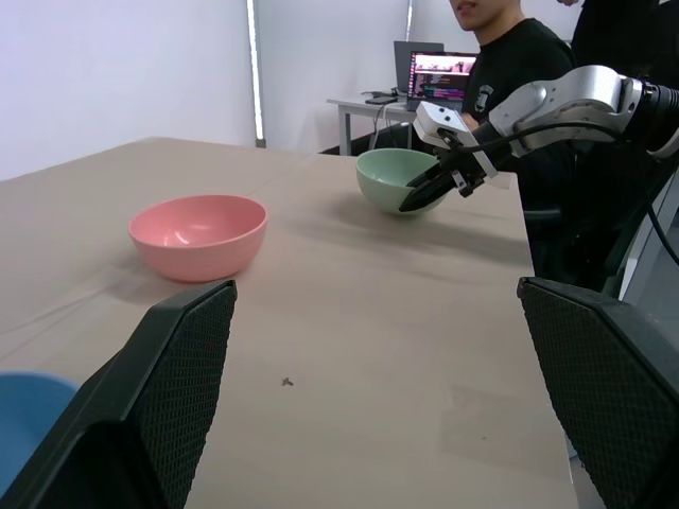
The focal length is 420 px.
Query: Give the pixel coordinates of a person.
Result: <520, 64>
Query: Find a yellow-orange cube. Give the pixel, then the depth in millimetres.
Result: I can't find the yellow-orange cube in this picture.
